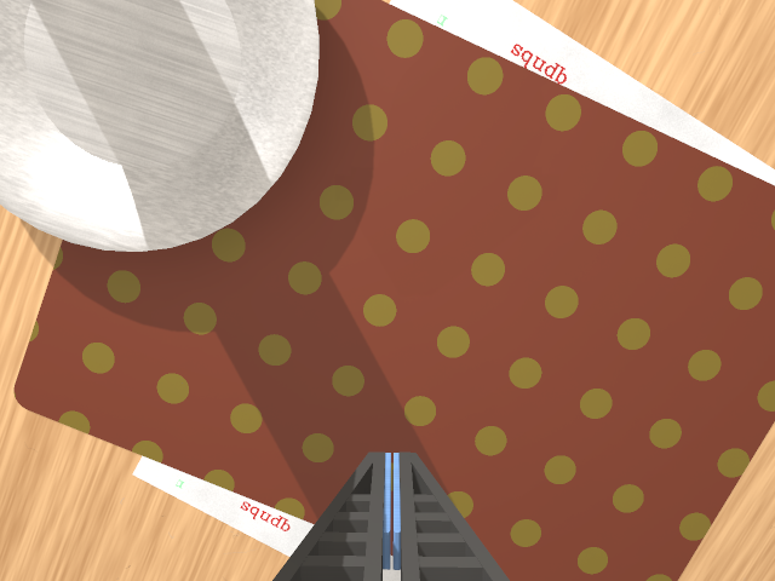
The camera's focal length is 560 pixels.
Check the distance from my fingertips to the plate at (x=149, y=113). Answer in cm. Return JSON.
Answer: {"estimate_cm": 19.6}
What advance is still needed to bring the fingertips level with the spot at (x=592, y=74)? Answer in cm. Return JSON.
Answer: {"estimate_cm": 11.3}
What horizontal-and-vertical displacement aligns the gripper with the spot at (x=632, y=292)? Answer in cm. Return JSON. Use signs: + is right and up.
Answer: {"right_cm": 11.8, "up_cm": 3.4}
